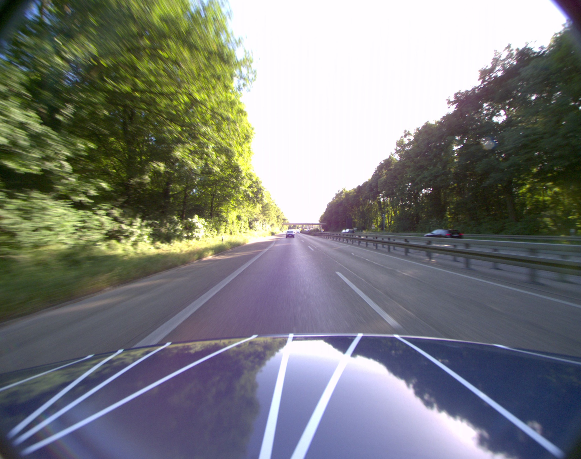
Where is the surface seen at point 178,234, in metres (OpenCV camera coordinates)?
(-9.25, 0.26, 16.76)

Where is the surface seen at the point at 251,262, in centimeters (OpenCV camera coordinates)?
(-214, 164, 1086)

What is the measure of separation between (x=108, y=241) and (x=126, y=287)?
21.5 ft

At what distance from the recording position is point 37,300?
14.3 feet

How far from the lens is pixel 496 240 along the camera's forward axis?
20.7 metres

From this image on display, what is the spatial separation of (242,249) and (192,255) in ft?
22.9

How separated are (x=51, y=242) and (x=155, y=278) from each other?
139 inches

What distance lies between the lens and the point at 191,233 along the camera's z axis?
1857cm

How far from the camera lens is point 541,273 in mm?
4922

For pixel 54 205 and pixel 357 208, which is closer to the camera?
pixel 54 205

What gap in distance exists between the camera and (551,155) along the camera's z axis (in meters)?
16.2

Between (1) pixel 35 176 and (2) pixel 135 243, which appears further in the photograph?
(2) pixel 135 243

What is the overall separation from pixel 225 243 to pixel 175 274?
1004cm

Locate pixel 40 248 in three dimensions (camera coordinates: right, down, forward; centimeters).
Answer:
(-870, 58, 708)

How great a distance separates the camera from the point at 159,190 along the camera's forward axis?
2014 centimetres

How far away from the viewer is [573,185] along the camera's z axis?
1663 cm

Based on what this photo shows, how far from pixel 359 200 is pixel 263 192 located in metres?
57.6

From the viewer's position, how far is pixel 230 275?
7.83 m

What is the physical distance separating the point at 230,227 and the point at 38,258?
23.8 meters

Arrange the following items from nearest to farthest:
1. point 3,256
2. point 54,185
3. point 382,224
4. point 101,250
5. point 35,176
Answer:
point 3,256
point 35,176
point 54,185
point 101,250
point 382,224

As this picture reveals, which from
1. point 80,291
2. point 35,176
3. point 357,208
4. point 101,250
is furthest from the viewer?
point 357,208

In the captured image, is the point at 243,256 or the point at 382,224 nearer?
the point at 243,256

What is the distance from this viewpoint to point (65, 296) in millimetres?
4803
